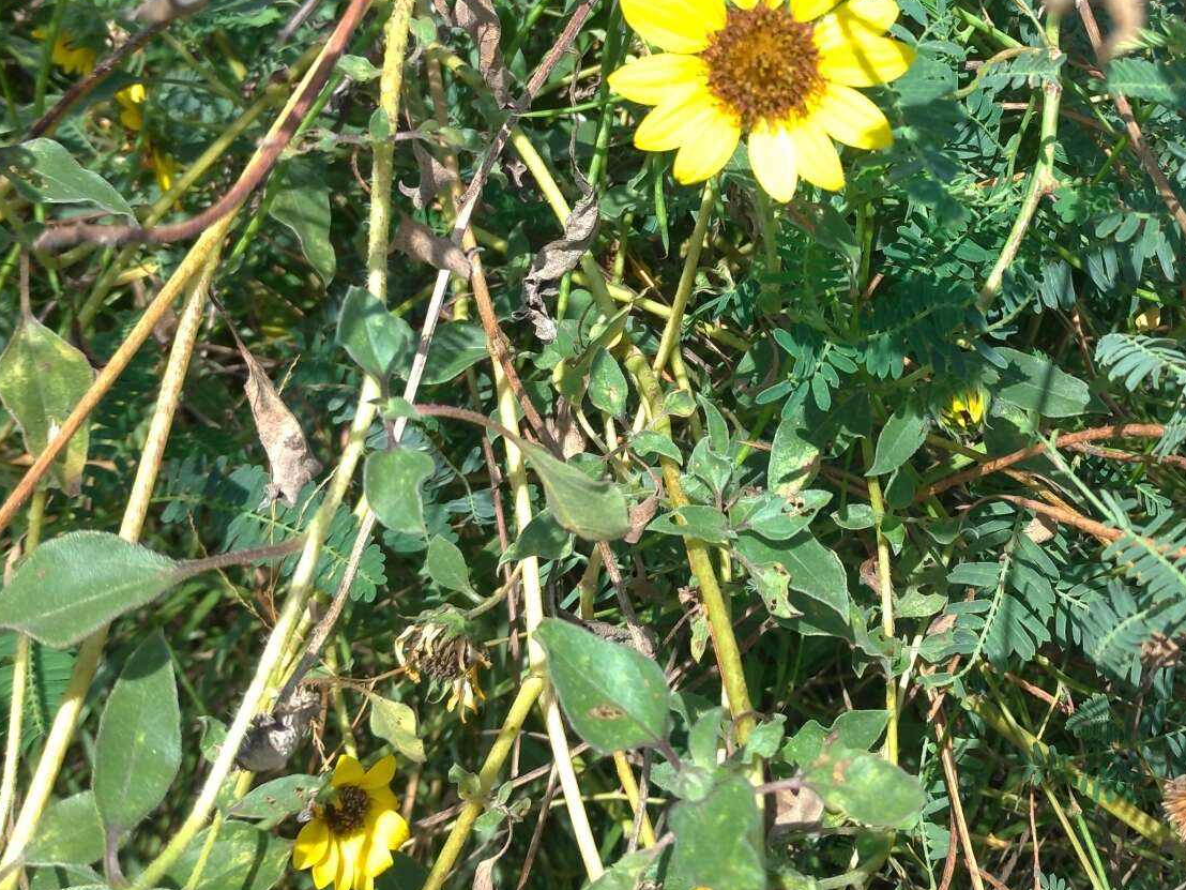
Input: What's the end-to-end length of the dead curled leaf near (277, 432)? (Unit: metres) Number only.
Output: 0.044
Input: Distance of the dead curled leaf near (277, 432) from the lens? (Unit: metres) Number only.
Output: 0.495
